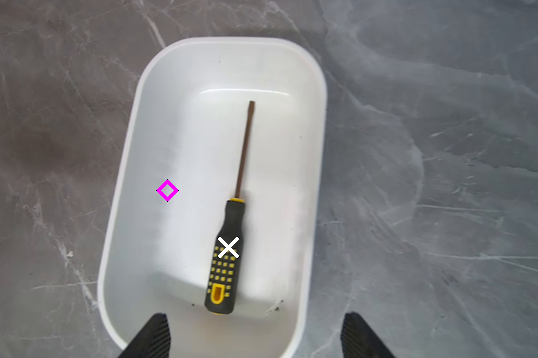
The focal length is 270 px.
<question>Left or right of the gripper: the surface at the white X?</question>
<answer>left</answer>
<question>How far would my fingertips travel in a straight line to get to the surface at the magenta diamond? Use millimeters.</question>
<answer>213</answer>
